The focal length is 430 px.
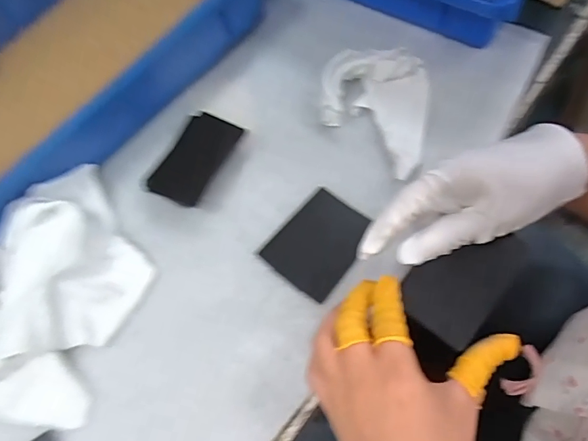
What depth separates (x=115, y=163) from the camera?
1.352 feet

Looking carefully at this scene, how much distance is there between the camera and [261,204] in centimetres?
38.8

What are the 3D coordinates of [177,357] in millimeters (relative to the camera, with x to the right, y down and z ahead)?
(-90, 107, 336)

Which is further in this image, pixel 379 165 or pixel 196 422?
pixel 379 165

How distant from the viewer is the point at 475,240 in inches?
10.58

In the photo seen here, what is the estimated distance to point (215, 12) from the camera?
1.366ft

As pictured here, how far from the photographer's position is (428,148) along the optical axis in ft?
1.27

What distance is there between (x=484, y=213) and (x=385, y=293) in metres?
0.08

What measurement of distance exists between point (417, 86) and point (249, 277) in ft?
0.77

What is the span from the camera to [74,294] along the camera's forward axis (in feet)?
1.14

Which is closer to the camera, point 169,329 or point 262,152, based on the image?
point 169,329

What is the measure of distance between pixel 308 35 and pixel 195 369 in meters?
0.35

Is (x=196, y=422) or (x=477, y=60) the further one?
(x=477, y=60)

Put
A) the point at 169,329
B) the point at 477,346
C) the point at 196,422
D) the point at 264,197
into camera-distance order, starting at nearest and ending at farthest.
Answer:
the point at 477,346 < the point at 196,422 < the point at 169,329 < the point at 264,197

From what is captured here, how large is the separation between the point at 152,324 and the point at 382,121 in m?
0.27

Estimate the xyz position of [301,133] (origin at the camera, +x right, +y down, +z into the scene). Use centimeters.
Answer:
(0.8, -8.1, 41.3)

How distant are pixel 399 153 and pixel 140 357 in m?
0.27

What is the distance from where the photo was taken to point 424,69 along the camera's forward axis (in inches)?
16.03

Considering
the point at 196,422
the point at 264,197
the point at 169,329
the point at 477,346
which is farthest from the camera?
the point at 264,197

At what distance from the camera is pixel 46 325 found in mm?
327

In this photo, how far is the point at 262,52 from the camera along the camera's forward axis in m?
0.46

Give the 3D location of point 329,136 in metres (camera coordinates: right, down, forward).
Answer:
(0.034, -0.079, 0.409)

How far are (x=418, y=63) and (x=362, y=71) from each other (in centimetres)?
5.2
